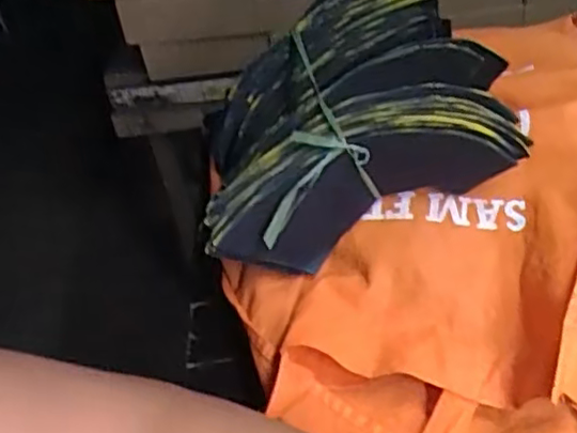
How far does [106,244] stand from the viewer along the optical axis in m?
1.430

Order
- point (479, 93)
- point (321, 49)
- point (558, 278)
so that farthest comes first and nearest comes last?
point (321, 49), point (479, 93), point (558, 278)

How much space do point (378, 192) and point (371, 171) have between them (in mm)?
26

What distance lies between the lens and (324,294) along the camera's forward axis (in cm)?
43.5

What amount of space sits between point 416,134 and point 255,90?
16.9cm

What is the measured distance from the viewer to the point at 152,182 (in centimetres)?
128.2

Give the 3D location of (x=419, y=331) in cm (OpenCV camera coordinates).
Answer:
(8.1, 7.1, 41.9)

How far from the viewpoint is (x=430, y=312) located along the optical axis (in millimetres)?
425

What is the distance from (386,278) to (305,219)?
65 mm

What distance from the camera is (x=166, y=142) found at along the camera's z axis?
1.193 metres

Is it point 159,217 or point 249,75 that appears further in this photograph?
point 159,217

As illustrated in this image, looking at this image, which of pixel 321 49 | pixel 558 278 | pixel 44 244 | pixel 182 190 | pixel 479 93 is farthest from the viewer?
pixel 44 244

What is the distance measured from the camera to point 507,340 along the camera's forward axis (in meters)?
0.403

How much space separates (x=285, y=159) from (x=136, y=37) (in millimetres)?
794

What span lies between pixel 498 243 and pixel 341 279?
0.104 meters

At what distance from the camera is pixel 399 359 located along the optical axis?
15.67 inches

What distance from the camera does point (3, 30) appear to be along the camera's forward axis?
5.957ft

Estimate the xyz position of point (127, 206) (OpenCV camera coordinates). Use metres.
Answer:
(-0.298, -0.019, 1.355)

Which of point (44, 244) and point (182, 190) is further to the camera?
point (44, 244)

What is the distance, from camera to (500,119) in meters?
0.414

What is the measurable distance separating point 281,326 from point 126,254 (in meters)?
1.028

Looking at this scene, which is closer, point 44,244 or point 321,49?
point 321,49

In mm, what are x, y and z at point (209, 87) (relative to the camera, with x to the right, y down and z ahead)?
(-125, -213, 1156)
